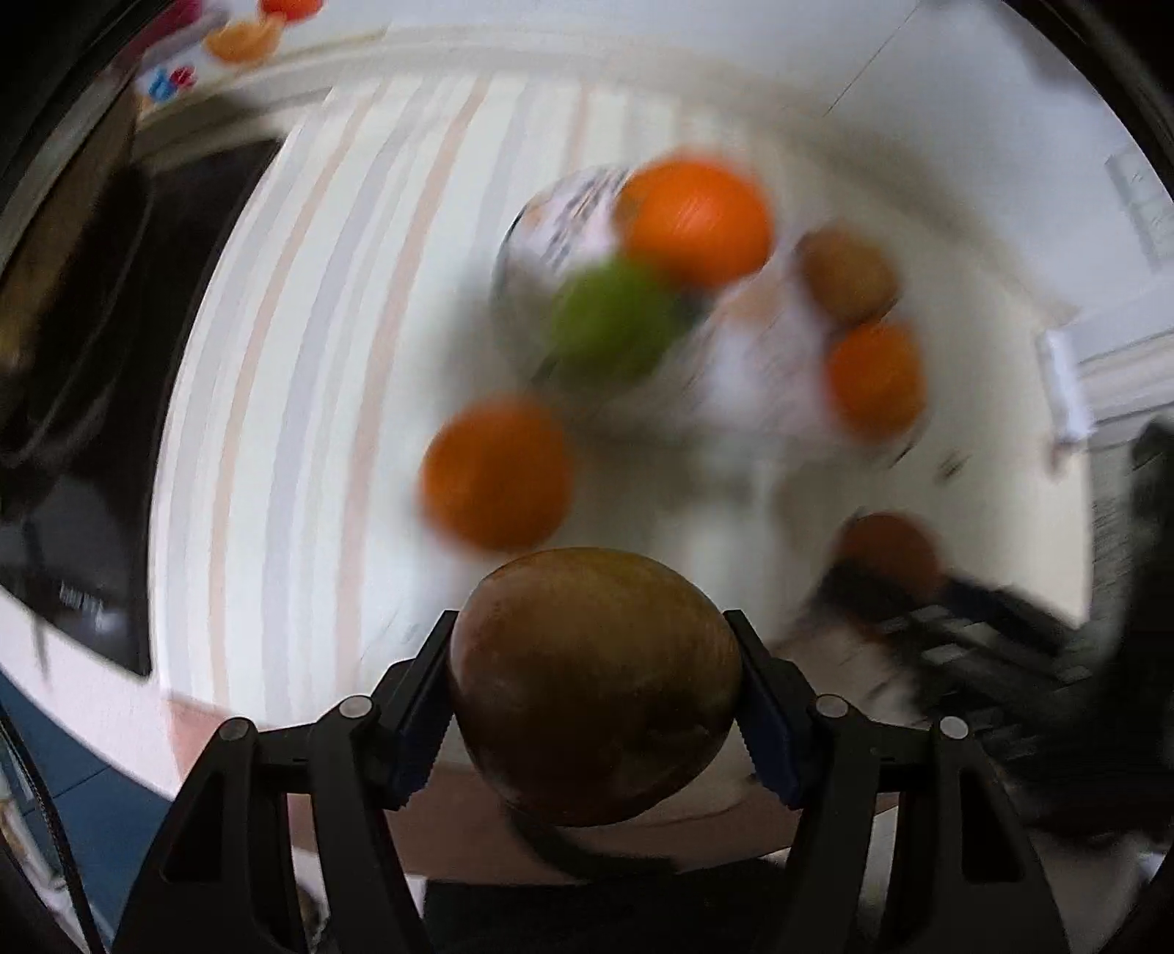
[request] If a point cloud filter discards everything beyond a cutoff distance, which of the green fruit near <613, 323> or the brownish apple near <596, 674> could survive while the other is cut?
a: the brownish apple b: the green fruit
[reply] a: the brownish apple
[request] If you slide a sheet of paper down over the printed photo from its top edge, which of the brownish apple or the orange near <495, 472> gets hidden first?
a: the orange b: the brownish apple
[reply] a: the orange
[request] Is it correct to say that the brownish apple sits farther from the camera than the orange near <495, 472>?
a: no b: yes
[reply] a: no
